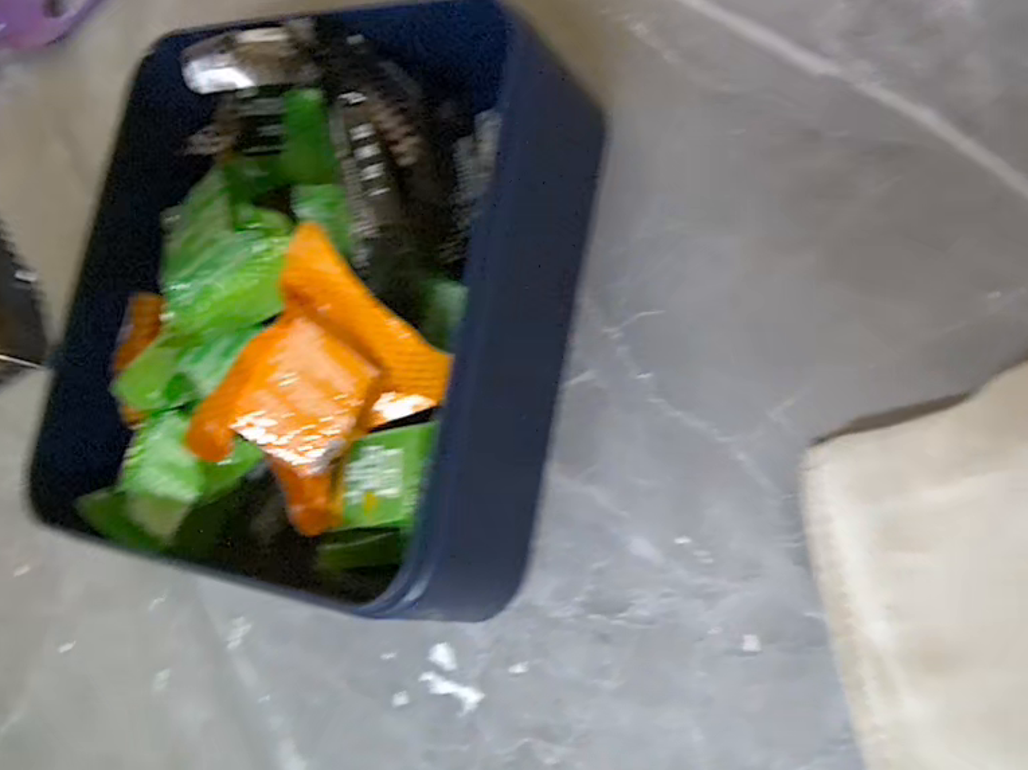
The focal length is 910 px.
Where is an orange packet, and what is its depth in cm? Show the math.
Position in the image: (293, 394)
Edge pixels: (232, 366), (341, 454)
Apparent span = √((341 - 232)² + (454 - 366)²) = 140 px
Physical span ≈ 4.6 cm
Depth = focal length · physical span / apparent span = 910 · 4.6 / 140 = 29.9 cm
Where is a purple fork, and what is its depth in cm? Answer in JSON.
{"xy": [34, 14], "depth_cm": 49.8}
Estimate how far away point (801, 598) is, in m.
0.263
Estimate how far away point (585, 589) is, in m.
0.292
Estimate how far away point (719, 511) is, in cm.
27.9
